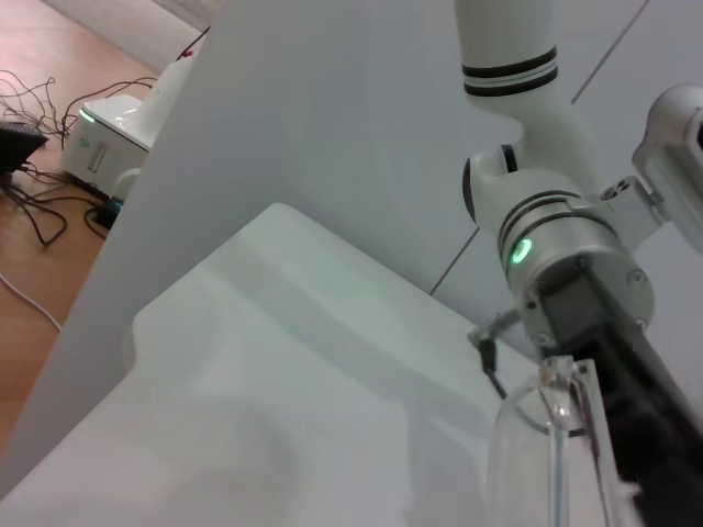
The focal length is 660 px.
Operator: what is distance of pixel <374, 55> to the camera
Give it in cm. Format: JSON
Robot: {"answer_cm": 74.7}
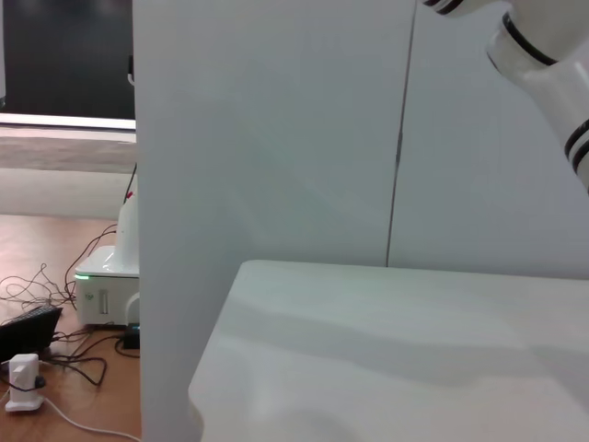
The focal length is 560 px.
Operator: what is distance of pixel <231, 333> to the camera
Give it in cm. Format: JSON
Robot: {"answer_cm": 60.5}
